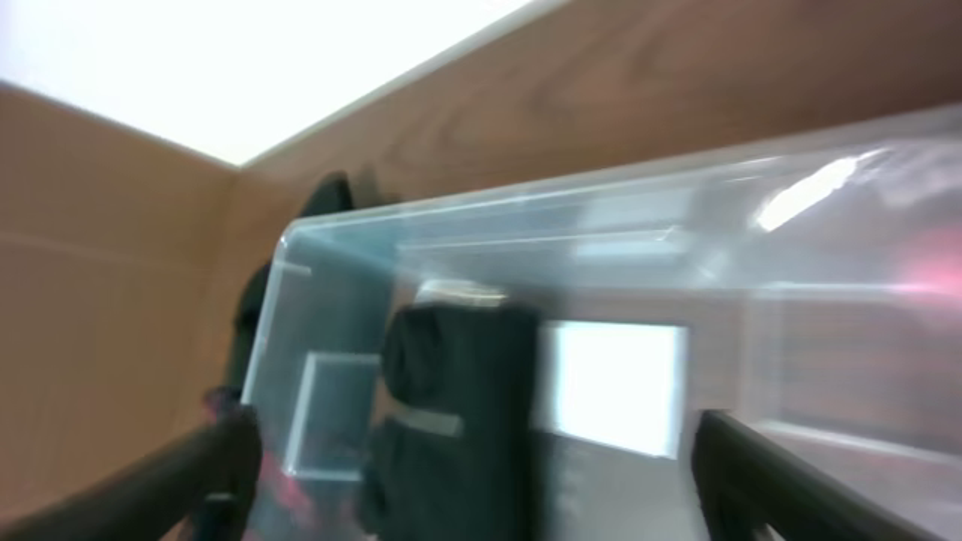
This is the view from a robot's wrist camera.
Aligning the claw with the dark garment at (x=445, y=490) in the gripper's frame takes 2.0 centimetres to the left and 17.3 centimetres down.
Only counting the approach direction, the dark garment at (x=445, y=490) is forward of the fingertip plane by 14.0 centimetres.
